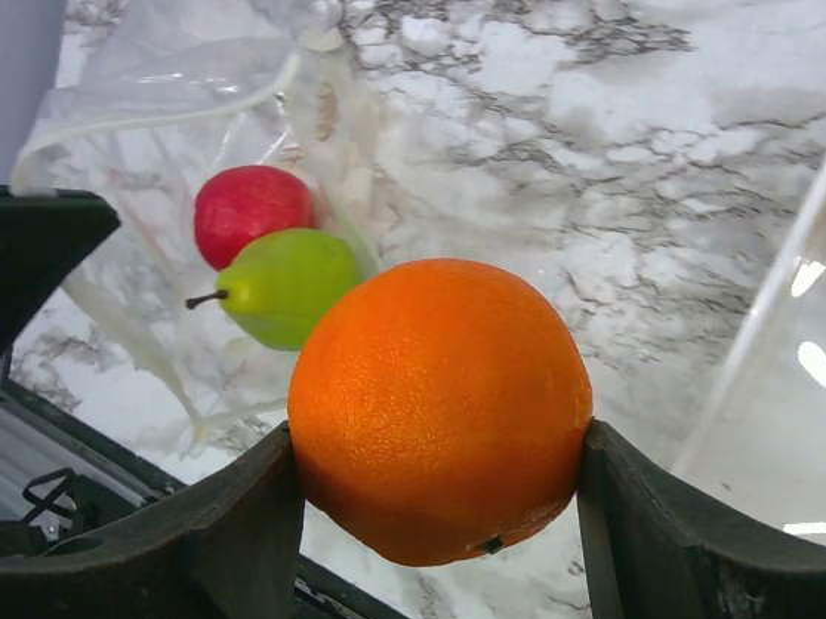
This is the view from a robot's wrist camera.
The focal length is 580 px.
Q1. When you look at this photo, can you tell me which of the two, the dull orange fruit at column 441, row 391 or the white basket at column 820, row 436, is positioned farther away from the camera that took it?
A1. the white basket

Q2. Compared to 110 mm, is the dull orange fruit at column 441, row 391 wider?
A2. nope

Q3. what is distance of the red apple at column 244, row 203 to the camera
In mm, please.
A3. 339 mm

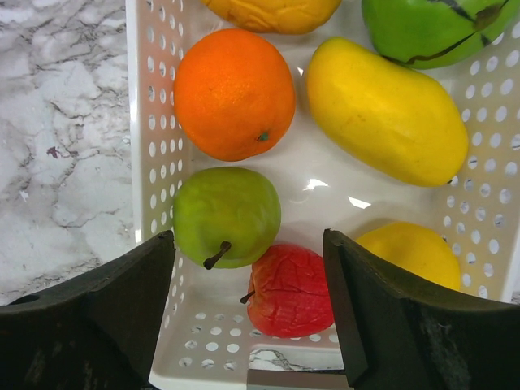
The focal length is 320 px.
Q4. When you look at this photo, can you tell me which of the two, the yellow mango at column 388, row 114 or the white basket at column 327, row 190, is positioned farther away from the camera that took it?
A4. the white basket

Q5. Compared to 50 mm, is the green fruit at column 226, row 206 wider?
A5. yep

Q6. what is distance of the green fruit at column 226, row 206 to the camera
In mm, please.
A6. 185 mm

